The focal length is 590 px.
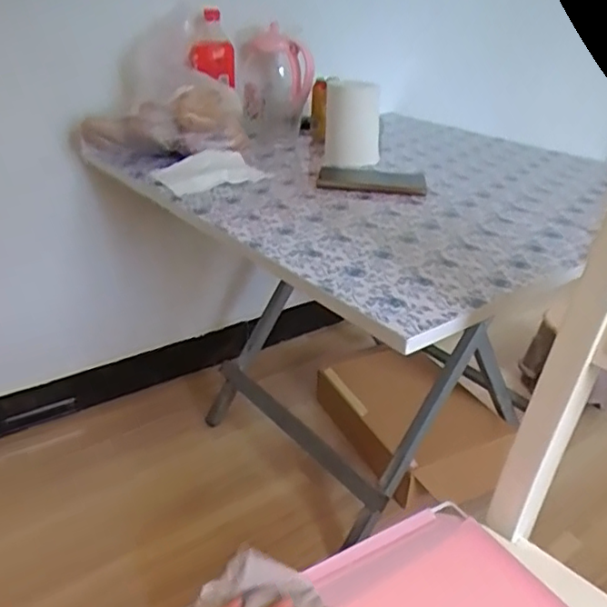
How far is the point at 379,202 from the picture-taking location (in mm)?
831

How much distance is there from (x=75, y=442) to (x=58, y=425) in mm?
51

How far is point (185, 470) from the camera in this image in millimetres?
1155

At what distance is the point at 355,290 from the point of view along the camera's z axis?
583mm

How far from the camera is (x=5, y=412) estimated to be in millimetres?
1183

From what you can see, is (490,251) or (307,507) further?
(307,507)

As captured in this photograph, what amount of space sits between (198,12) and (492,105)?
122.4cm

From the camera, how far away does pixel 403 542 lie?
49.5 centimetres

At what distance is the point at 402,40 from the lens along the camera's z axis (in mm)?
1592

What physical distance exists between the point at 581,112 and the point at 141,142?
1.68m

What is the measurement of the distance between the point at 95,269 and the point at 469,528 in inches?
28.54

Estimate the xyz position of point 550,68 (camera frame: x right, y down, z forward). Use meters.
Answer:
(0.803, -0.764, 1.911)

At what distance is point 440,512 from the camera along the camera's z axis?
1.726ft

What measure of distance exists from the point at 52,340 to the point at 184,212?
51.3 cm

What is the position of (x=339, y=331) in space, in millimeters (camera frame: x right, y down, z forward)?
(99, 76, 1614)

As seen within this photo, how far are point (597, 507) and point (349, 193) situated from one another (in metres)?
0.77

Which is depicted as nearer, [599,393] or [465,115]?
[599,393]

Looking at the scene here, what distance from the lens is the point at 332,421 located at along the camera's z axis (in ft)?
4.51

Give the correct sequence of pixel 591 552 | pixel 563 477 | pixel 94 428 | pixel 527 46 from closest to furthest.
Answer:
pixel 591 552, pixel 563 477, pixel 94 428, pixel 527 46

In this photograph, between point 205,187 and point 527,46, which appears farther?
point 527,46

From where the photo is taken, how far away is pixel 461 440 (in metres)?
1.14

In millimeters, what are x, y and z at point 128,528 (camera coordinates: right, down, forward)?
(-308, 396, 1035)

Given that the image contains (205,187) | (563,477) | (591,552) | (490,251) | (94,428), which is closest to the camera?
(490,251)
